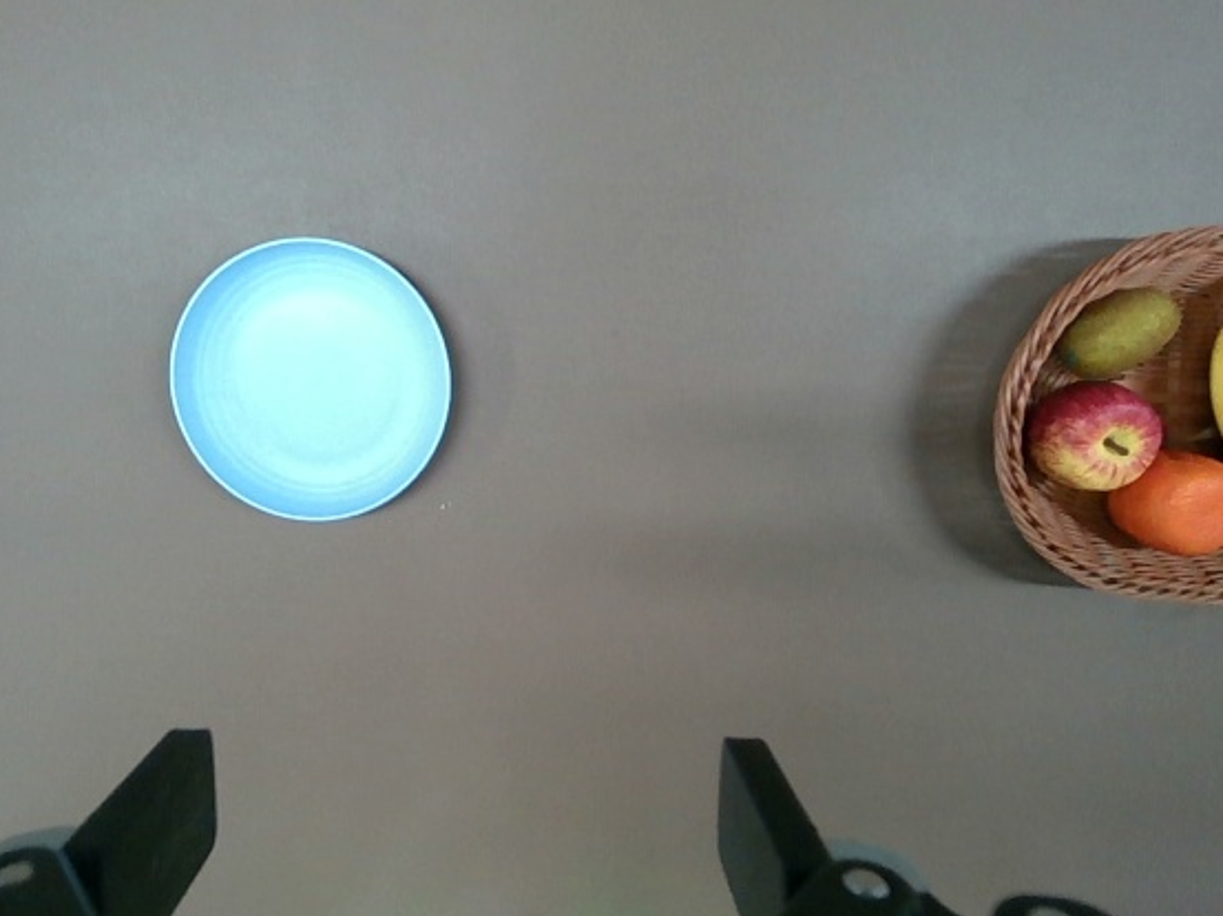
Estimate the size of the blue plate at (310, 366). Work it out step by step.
Real span ~ 19.8 cm
Edges: (171, 379), (450, 379)
Apparent span = 450 - 171 = 279 px
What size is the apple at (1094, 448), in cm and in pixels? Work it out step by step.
Real span ~ 7.0 cm
Edges: (1094, 381), (1094, 490)
Apparent span = 490 - 381 = 109 px
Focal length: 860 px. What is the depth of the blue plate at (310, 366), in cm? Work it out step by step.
Distance from the camera = focal length * real span / apparent span = 860 * 19.8 / 279 = 61.0 cm
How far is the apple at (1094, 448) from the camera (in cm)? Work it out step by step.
Distance from the camera = focal length * real span / apparent span = 860 * 7.0 / 109 = 55.2 cm
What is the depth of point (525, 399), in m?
0.62
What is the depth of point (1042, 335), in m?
0.54
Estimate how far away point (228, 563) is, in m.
0.65
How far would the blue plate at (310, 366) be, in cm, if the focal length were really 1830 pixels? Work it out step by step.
Distance from the camera = focal length * real span / apparent span = 1830 * 19.8 / 279 = 129.9 cm
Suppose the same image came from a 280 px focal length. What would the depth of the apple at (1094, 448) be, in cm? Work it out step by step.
Distance from the camera = focal length * real span / apparent span = 280 * 7.0 / 109 = 18.0 cm
